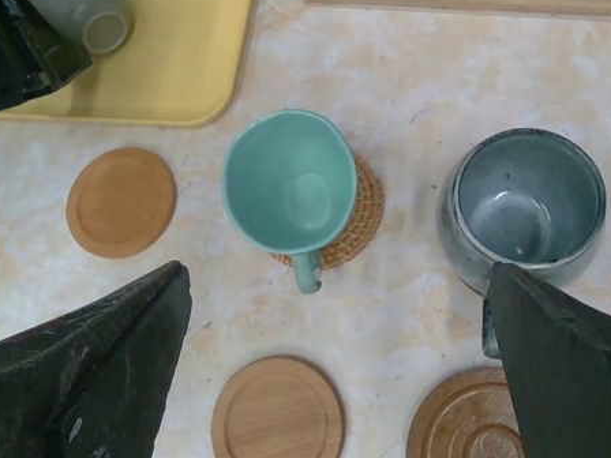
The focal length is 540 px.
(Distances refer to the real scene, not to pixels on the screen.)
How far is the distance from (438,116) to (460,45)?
6.4cm

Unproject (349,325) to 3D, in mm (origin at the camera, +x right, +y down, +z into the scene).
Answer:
(31, 66, 370)

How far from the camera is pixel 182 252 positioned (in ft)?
1.355

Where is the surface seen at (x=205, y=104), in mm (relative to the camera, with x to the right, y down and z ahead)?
(-81, -102, 441)

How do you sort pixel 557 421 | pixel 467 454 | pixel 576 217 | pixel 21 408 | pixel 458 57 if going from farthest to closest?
pixel 458 57, pixel 467 454, pixel 576 217, pixel 557 421, pixel 21 408

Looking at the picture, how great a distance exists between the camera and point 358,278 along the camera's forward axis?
0.377 metres

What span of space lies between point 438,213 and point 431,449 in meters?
0.146

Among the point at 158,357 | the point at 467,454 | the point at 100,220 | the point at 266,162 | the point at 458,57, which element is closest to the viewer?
the point at 158,357

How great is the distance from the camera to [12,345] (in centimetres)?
9.5

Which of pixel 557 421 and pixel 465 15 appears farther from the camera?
pixel 465 15

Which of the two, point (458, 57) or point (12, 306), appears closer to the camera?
point (458, 57)

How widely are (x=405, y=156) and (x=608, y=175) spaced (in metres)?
0.144

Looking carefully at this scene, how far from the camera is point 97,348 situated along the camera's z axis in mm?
99

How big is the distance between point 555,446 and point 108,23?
45.1cm

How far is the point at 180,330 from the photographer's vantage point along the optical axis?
14.7 cm

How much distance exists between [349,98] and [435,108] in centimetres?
6.7

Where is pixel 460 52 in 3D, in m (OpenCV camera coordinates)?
(0.121, -0.138, 0.403)

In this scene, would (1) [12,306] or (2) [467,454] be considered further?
(1) [12,306]

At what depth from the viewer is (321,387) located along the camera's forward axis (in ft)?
1.173

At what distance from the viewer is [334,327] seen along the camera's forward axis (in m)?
0.372

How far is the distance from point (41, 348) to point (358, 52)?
380mm

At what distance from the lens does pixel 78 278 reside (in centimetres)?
42.7

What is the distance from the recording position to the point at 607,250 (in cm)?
34.3
